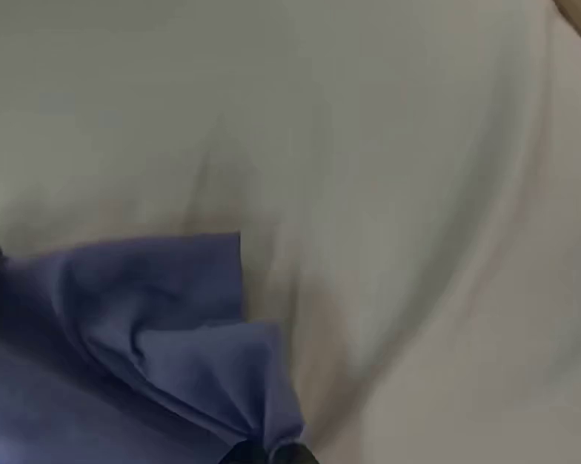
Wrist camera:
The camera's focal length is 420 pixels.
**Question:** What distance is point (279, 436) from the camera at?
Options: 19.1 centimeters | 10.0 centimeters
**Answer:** 10.0 centimeters

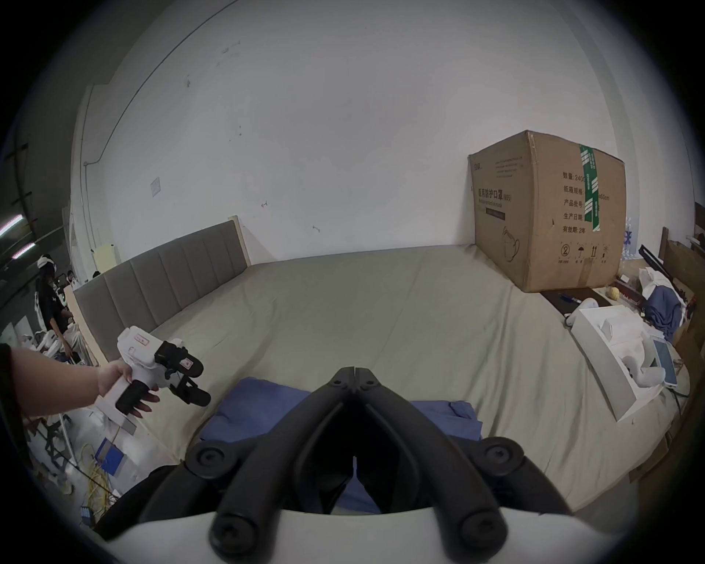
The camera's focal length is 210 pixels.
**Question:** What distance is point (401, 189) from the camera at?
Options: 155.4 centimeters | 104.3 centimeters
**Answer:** 104.3 centimeters

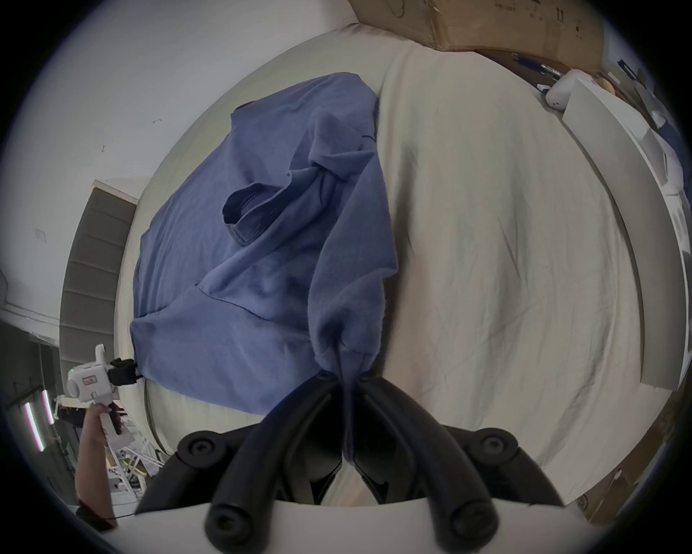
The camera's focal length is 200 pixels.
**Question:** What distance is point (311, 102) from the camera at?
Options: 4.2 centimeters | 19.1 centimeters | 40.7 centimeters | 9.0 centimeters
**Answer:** 19.1 centimeters

